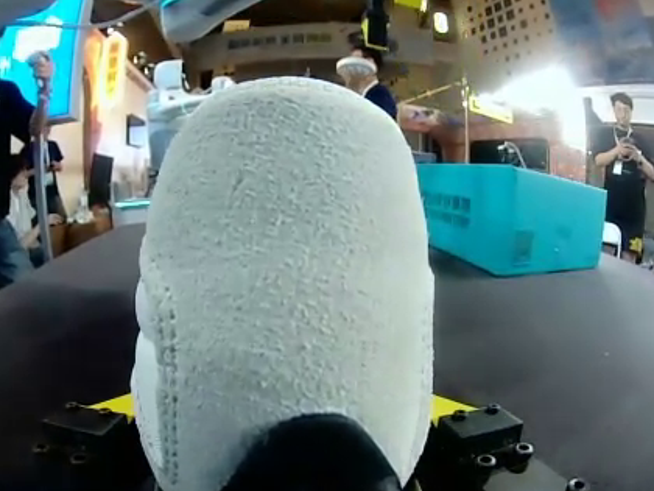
Query: Could you estimate how far pixel <44, 197> is from the camera?
Result: approximately 104.2 centimetres
Query: Could you estimate how far pixel <379, 47> is from the camera?
Result: approximately 28.9 centimetres
Query: Could you estimate how far pixel <511, 434> is from the camera?
Result: approximately 6.7 centimetres
Query: Could you estimate how far pixel <299, 11> is from the camera?
Result: approximately 530.2 centimetres
Query: Could you estimate how far pixel <539, 251> is from the camera?
Result: approximately 39.1 centimetres
